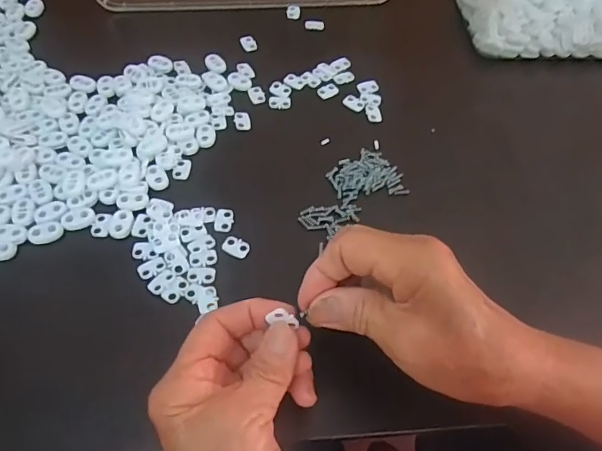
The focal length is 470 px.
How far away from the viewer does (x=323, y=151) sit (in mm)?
384

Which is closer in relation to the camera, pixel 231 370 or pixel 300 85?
pixel 231 370

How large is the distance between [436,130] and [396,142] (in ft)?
0.131

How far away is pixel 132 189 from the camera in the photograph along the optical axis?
346 mm

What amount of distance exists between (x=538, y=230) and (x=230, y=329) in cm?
26.5

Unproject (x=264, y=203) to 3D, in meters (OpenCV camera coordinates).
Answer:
(-0.028, -0.017, 0.356)

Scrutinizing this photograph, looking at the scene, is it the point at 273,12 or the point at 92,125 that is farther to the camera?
the point at 273,12

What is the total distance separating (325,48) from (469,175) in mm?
186

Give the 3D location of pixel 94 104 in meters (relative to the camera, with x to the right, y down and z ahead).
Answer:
(-0.173, -0.101, 0.391)

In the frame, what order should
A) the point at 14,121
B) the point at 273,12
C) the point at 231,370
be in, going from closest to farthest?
the point at 231,370 → the point at 14,121 → the point at 273,12

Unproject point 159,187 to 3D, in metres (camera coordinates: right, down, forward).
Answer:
(-0.107, -0.029, 0.354)

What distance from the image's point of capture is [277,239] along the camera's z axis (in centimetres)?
34.0

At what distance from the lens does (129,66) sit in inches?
16.23

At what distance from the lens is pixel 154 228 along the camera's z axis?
33.2 cm

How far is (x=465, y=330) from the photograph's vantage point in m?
0.208

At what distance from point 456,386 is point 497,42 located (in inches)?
14.20

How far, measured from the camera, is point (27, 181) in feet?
1.137

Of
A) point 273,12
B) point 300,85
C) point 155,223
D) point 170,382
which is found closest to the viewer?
point 170,382

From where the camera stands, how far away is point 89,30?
1.469 ft

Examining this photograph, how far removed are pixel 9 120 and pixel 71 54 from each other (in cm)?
9.4

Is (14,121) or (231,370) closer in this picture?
(231,370)

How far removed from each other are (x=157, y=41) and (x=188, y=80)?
0.069 m

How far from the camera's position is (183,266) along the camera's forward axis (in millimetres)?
321
